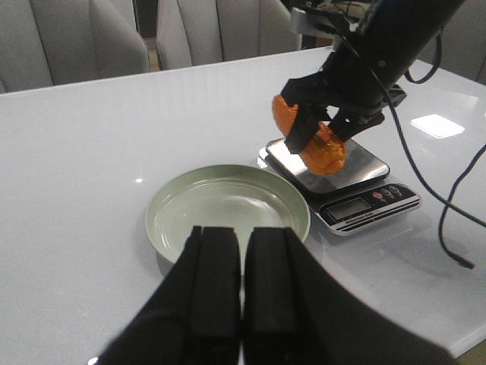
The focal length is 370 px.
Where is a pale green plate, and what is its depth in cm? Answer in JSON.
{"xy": [244, 198], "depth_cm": 50.2}
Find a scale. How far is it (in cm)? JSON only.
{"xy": [357, 198], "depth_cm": 48.3}
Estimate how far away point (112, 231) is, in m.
0.46
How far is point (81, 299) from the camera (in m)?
0.38
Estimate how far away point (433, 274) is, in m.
0.42
